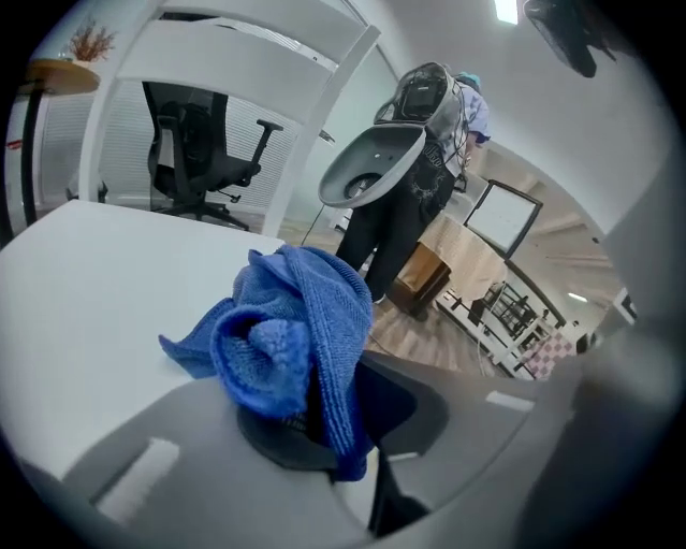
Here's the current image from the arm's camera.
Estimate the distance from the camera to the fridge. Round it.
Fridge not found
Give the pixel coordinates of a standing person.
(413, 182)
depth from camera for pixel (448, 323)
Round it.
159 cm
